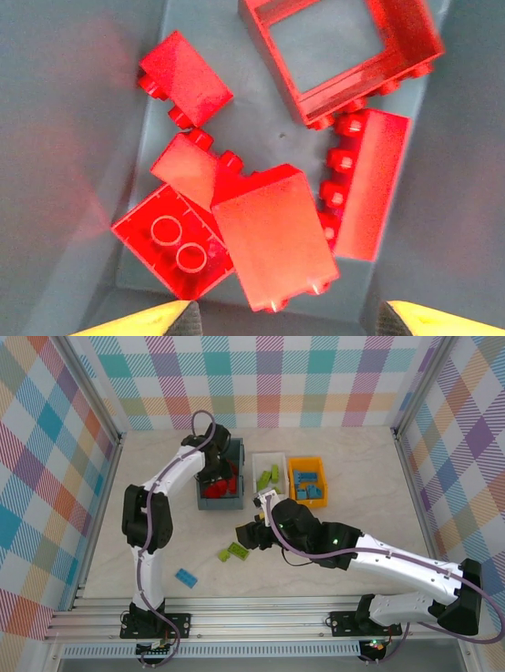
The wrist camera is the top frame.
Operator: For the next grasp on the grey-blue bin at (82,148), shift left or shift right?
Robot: left
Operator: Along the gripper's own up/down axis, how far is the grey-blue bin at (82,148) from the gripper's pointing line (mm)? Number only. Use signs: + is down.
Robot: -37
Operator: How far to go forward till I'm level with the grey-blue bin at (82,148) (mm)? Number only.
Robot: 28
